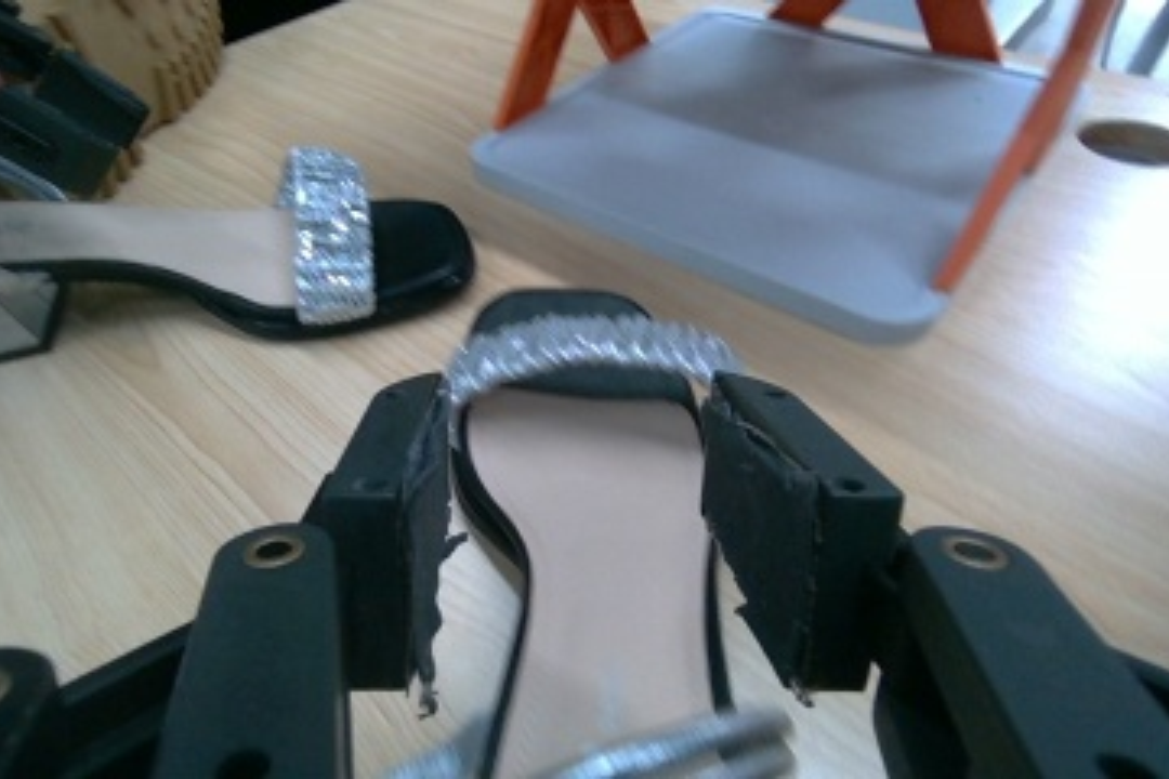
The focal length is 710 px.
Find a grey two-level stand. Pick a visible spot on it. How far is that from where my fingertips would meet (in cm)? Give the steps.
Where the fingertips would meet: pixel (573, 429), depth ≈ 11.2 cm
Grey two-level stand: pixel (806, 180), depth ≈ 33.9 cm
Ahead = object depth - fingertip depth = 33.9 - 11.2 = 22.7 cm
Right of the fingertips ≈ 13.0 cm
Down from the fingertips ≈ -10.7 cm
Straight-line distance = sqrt(ahead^2 + right^2 + down^2) = sqrt(22.7^2 + 13.0^2 + (-10.7)^2) = 28.3 cm
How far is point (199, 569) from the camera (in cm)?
22.6
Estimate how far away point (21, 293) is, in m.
0.298
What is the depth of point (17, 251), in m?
0.278
